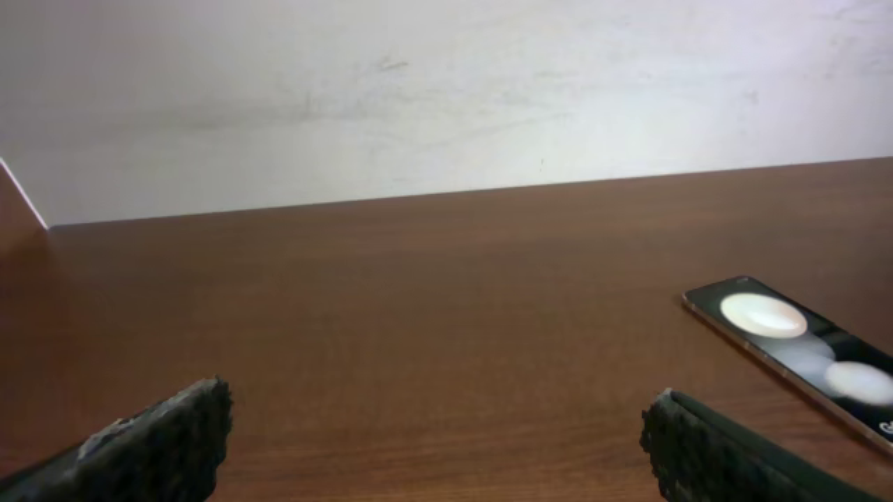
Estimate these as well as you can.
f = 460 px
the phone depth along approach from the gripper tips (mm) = 170
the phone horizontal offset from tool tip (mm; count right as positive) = 252
